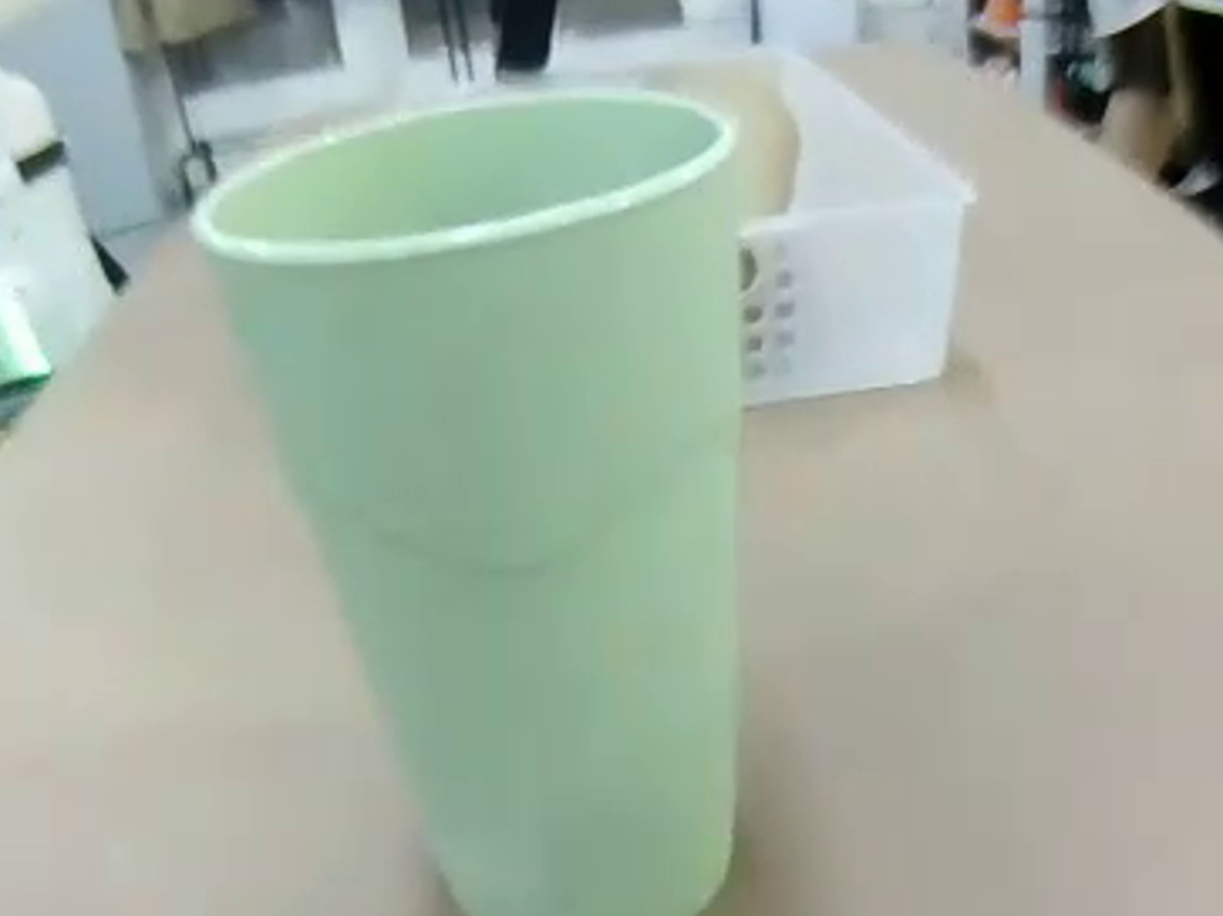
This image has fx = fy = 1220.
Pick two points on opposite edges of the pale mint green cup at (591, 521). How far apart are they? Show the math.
Physical size ≈ 16.6 cm
Opposite edges: (437, 111), (723, 870)
Size in the image = √((723 - 437)² + (870 - 111)²) = 811 px
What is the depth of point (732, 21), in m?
3.638
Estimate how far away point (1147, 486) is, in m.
0.371
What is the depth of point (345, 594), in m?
0.207
